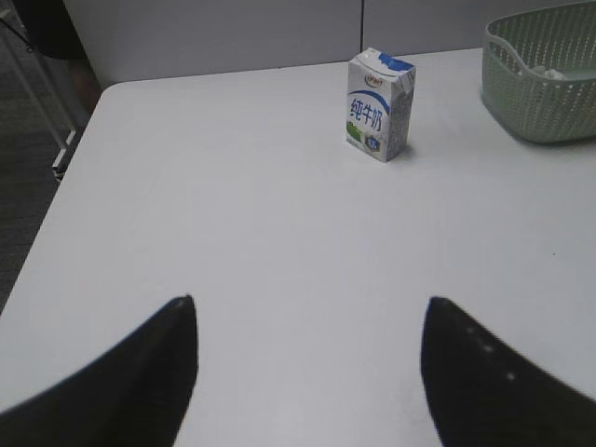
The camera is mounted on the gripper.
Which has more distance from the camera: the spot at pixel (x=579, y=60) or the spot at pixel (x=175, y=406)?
The spot at pixel (x=579, y=60)

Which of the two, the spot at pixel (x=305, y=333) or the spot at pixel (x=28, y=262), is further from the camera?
The spot at pixel (x=28, y=262)

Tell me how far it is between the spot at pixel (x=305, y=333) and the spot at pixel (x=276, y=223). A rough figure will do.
5 inches

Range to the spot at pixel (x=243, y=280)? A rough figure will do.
17 inches

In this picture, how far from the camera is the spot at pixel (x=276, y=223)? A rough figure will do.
18 inches

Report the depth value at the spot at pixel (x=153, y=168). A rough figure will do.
22 inches

